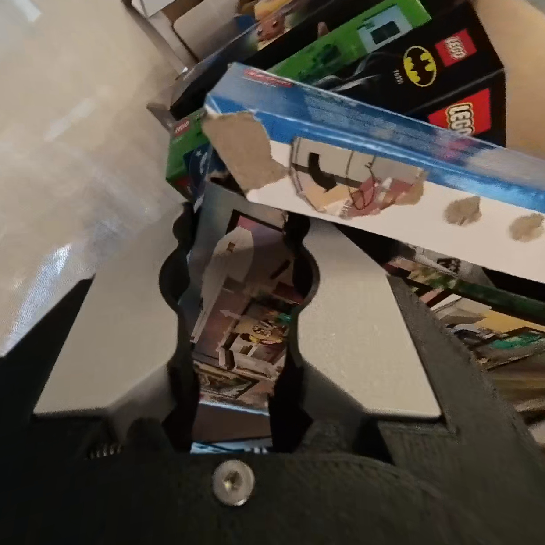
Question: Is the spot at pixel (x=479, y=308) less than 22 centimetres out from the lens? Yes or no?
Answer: Yes

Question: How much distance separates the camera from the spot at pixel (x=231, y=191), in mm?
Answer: That's 113 millimetres.

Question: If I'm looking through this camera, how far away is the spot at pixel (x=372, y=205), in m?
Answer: The spot at pixel (x=372, y=205) sits about 0.106 metres away.

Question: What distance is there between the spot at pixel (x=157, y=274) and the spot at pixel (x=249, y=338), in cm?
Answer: Approximately 9.6 centimetres.

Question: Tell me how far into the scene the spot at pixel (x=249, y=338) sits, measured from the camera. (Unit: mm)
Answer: 181 millimetres.

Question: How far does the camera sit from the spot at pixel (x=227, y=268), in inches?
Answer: It's 5.5 inches away.

